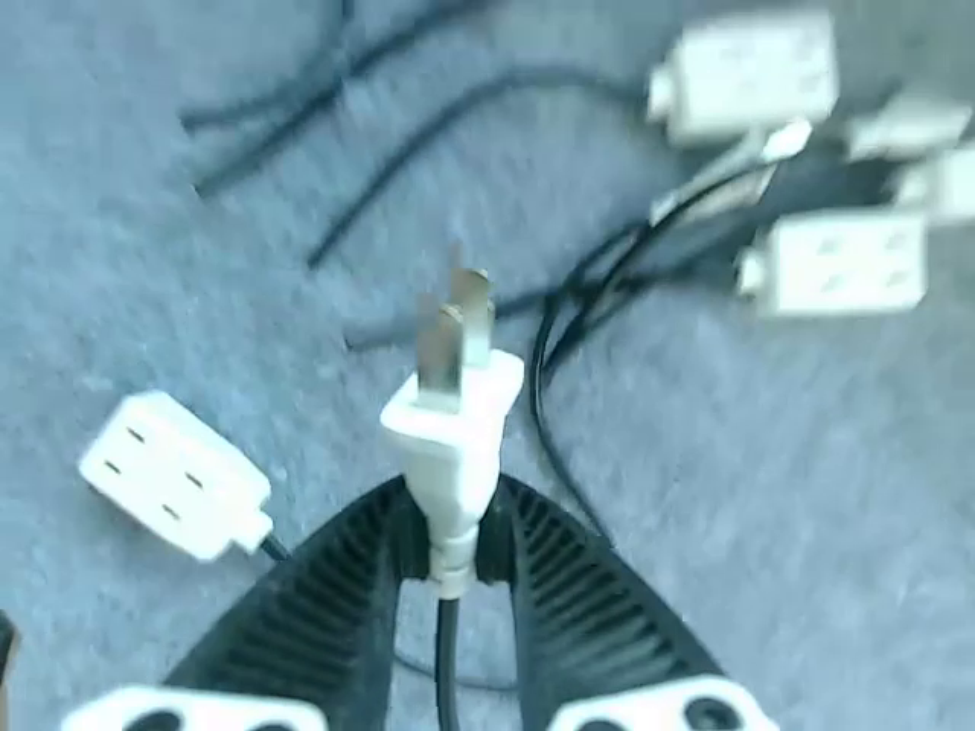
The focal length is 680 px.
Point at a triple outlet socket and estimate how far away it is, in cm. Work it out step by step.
Position in the image: (172, 477)
Edge pixels: (106, 423), (263, 540)
Size in pixels = √((263 - 106)² + (540 - 423)²) = 196 px
Real size ≈ 5.8 cm
Distance = focal length × real size / size in pixels = 680 × 5.8 / 196 = 20.1 cm
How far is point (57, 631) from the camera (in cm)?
22.2
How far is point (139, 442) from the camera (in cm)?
20.6
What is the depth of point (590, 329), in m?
0.23
